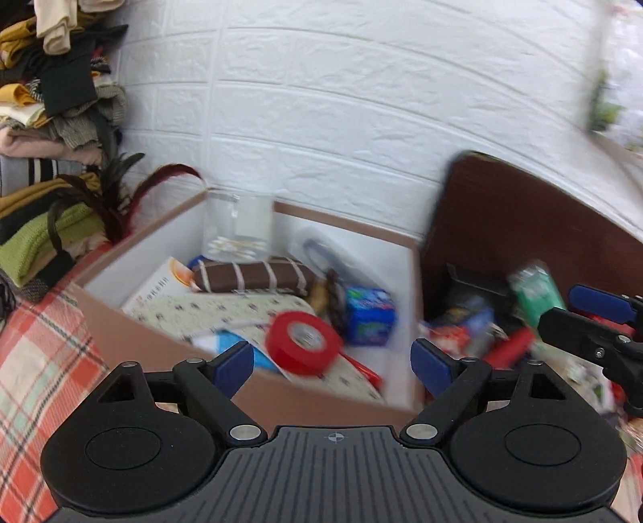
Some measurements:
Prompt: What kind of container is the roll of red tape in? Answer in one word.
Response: Box

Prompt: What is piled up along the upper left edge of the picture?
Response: Folded clothes or fabrics

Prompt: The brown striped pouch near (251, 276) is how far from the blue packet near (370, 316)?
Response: ~14.5 cm

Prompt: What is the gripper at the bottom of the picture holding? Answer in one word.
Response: Nothing

